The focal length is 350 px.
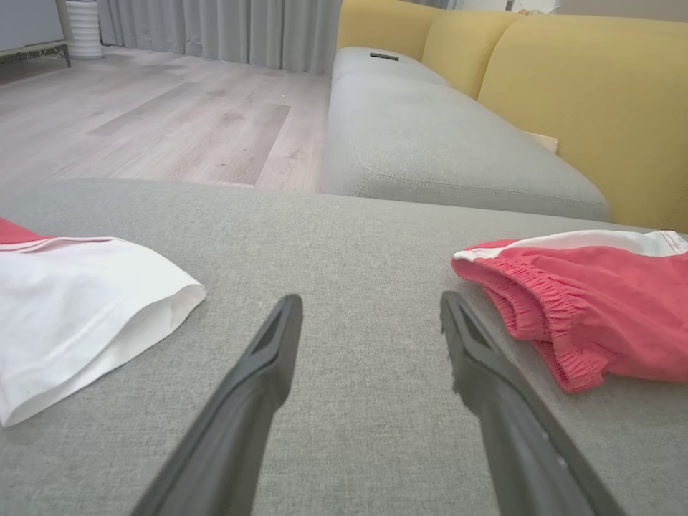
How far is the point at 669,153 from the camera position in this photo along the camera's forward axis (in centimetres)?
61.1

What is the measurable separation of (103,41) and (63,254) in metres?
4.155

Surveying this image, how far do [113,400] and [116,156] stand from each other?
145.0cm

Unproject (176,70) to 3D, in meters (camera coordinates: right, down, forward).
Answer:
(-1.258, -1.414, 2.749)

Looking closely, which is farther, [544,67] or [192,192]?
[544,67]

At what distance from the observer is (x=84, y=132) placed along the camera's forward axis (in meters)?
1.517

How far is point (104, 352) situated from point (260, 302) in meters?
0.093

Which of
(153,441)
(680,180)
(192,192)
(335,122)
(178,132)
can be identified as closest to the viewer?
(153,441)

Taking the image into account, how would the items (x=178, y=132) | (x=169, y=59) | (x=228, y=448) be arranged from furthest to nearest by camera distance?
(x=169, y=59)
(x=178, y=132)
(x=228, y=448)

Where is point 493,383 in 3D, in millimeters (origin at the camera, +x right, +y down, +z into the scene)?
(32, 27, 71)

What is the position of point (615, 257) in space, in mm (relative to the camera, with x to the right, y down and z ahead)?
(241, -1, 290)

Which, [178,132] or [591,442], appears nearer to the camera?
[591,442]

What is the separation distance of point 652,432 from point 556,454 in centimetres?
22.1

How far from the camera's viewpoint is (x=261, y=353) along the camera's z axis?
81mm

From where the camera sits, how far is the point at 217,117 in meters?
1.891

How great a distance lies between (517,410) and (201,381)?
17.9 cm

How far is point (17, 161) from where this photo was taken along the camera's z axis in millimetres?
1236

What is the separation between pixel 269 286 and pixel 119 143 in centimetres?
153.9

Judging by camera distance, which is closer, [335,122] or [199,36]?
[335,122]

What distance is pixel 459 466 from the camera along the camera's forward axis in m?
0.171

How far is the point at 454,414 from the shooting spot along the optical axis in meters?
0.193

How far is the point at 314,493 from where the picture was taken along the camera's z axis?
158mm

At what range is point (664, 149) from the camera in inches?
24.40
